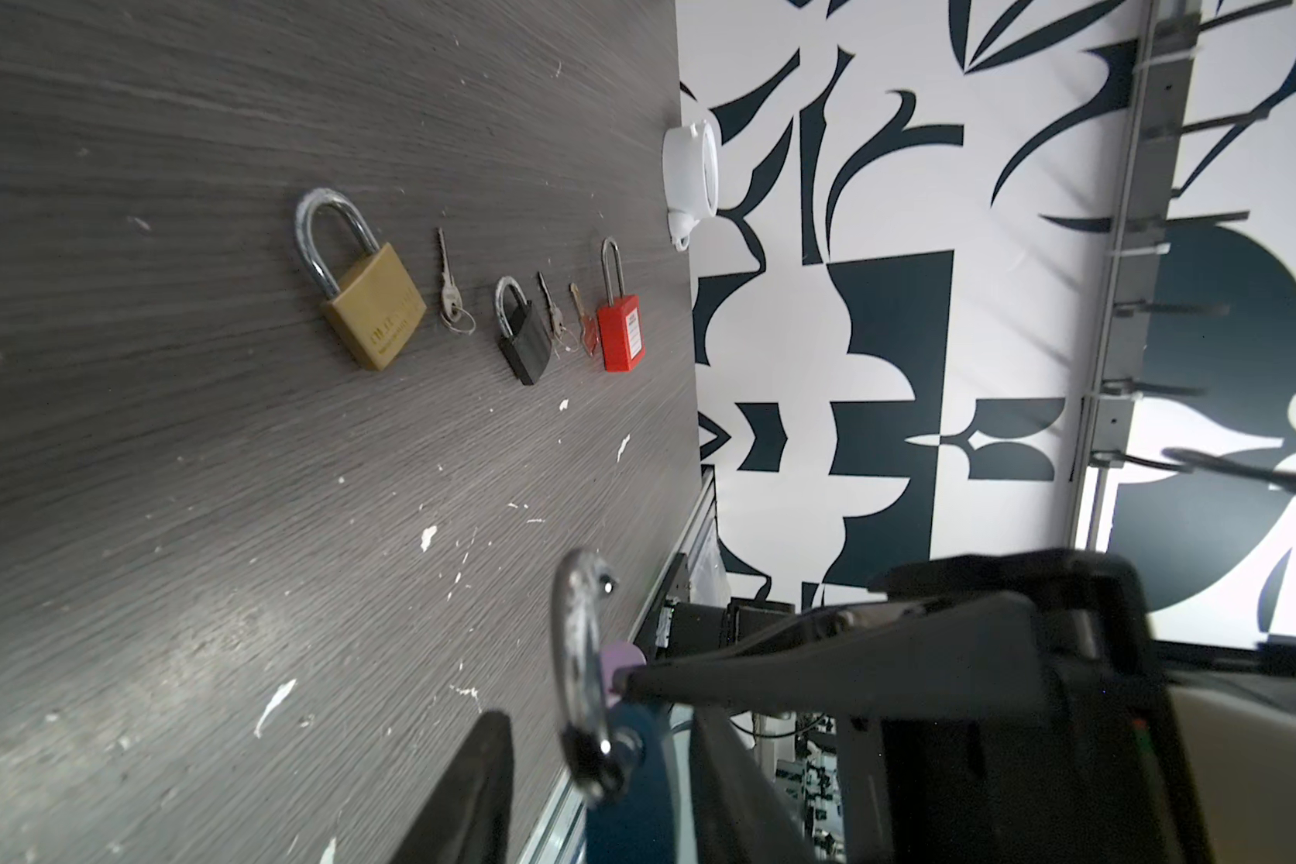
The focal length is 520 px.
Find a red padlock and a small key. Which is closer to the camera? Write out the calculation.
Red padlock: at (622, 343), depth ≈ 37.8 cm
Small key: at (452, 308), depth ≈ 22.7 cm
Compare the depths: 22.7 < 37.8
Answer: small key
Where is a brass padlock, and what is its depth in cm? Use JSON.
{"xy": [374, 308], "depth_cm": 17.7}
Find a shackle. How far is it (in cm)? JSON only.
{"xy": [317, 198], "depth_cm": 15.8}
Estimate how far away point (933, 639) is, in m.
0.097
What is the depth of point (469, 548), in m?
0.243
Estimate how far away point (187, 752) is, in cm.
13.5
